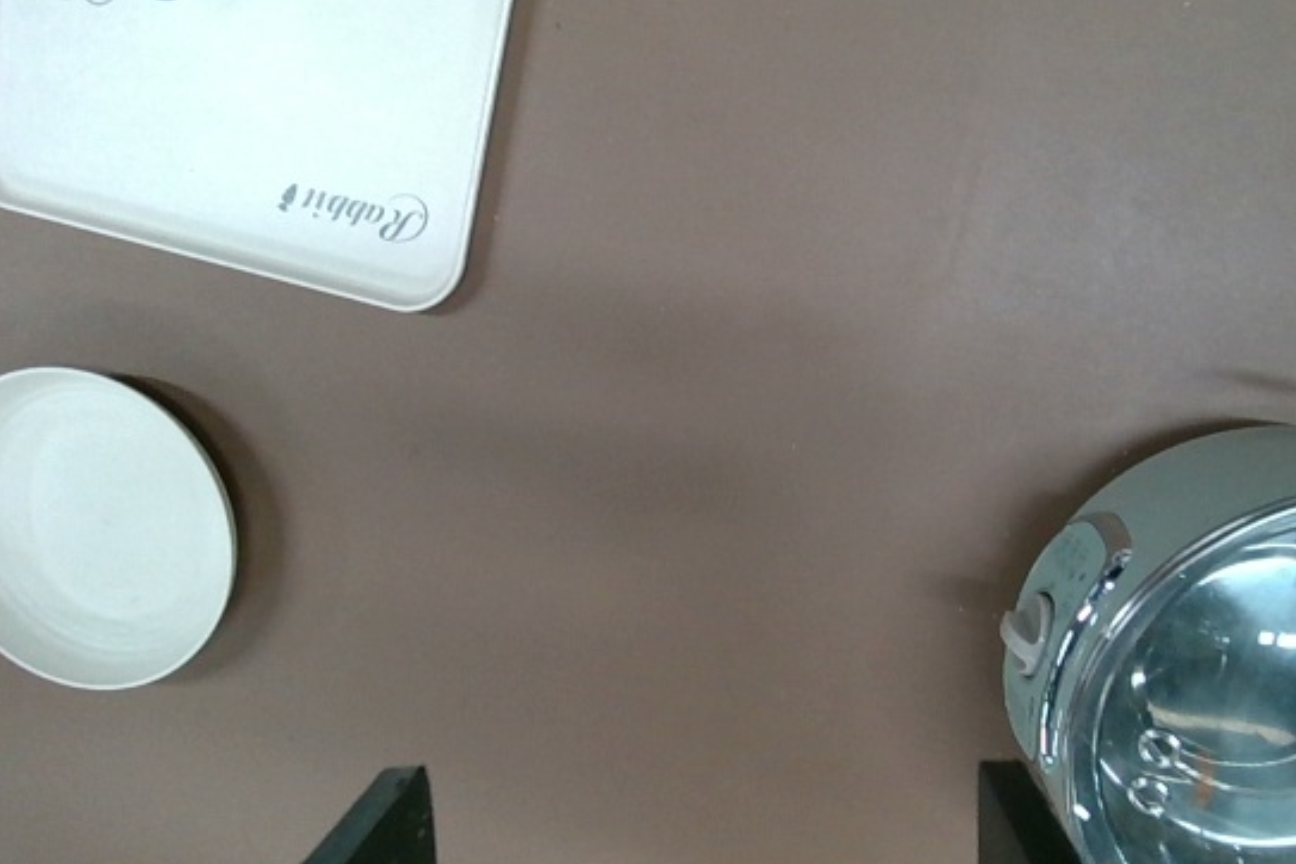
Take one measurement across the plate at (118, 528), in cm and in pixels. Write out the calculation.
Physical size ≈ 19.1 cm
Edge pixels: (116, 383), (116, 688)
Apparent size = 688 - 383 = 305 px
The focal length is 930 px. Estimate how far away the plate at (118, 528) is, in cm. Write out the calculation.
Depth = focal length * physical size / apparent size = 930 * 19.1 / 305 = 58.2 cm
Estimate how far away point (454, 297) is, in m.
0.516
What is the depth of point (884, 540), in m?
0.513
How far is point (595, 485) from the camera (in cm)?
52.7
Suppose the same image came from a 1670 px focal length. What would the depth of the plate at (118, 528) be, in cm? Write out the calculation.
Depth = focal length * physical size / apparent size = 1670 * 19.1 / 305 = 104.6 cm
